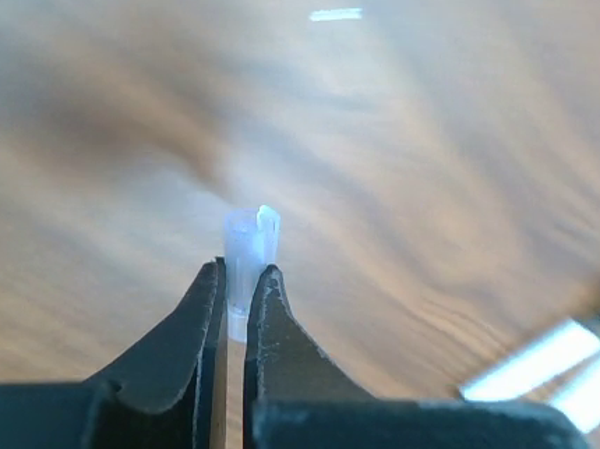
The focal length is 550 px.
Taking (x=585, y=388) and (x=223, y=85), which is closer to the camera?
(x=223, y=85)

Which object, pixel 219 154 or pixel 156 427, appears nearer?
pixel 156 427

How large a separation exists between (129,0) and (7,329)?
0.127 m

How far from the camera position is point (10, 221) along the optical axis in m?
0.178

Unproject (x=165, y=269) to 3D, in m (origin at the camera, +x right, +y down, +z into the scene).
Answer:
(-0.051, 0.017, 0.203)

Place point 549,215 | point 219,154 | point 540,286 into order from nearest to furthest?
1. point 219,154
2. point 549,215
3. point 540,286

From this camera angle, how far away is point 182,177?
18.8 cm

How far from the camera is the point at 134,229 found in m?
0.192

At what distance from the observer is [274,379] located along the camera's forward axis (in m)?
0.077

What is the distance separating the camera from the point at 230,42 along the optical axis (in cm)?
17.1

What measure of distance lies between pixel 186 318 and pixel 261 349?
0.020 metres

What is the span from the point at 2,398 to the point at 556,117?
230mm

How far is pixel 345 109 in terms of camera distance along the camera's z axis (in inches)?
7.61

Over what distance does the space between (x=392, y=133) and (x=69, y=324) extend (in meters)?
0.141

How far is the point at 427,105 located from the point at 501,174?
4.9cm

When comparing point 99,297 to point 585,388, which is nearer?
point 99,297

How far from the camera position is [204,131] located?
18.2cm

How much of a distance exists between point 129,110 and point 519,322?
0.209 meters

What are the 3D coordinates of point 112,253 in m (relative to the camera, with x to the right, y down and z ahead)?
(-0.068, 0.010, 0.194)

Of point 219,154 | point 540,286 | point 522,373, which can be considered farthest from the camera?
point 522,373

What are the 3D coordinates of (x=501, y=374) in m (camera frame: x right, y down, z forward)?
(0.102, 0.075, 0.285)

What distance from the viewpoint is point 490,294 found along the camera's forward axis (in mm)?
258

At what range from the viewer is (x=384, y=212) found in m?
0.219
